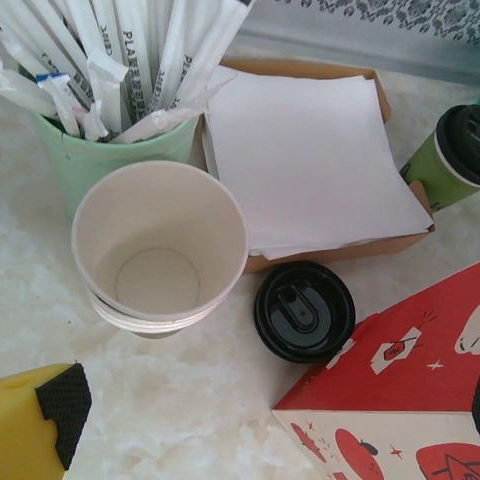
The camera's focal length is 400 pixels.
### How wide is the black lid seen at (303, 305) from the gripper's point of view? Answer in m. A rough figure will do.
Approximately 0.09 m

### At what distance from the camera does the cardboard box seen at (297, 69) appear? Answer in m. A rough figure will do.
Approximately 0.42 m

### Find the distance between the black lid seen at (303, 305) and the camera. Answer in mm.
Approximately 360 mm

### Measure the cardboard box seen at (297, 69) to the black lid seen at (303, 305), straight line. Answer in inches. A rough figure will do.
Approximately 10 in

